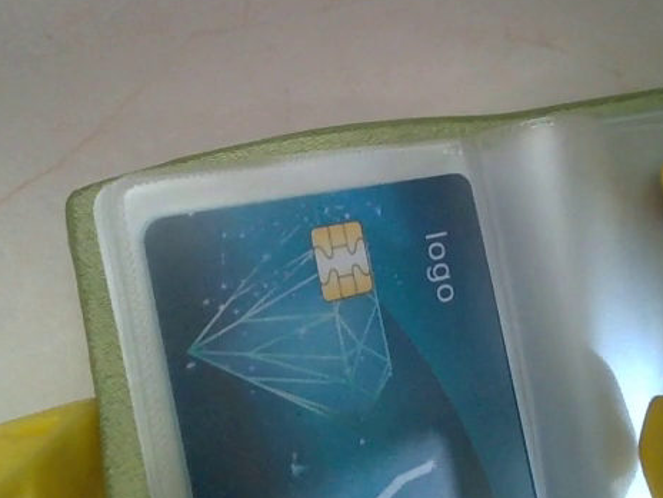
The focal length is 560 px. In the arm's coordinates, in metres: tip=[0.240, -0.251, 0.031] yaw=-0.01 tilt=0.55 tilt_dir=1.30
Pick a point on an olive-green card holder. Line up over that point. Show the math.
Olive-green card holder: at (96, 348)
Spot straight below the gripper: (384, 427)
Offset right in the image ≈ -0.045 m
Offset up in the image ≈ 0.015 m
Image right, in the arm's axes = (cos(yaw), sin(yaw)) = (cos(-0.01), sin(-0.01)) = (1.000, -0.010)
Image up, in the arm's axes = (-sin(yaw), cos(yaw)) = (0.010, 1.000)
Move = offset right × image right + offset up × image up = -0.045 × (1.000, -0.010) + 0.015 × (0.010, 1.000) = (-0.045, 0.015) m
Goal = tip + move = (0.240, -0.251) + (-0.045, 0.015) = (0.195, -0.236) m
Distance to move = √((-0.045)² + 0.015²) = 0.047 m
Lined up already (within 0.02 m)? 0.047 ≥ 0.02, so no
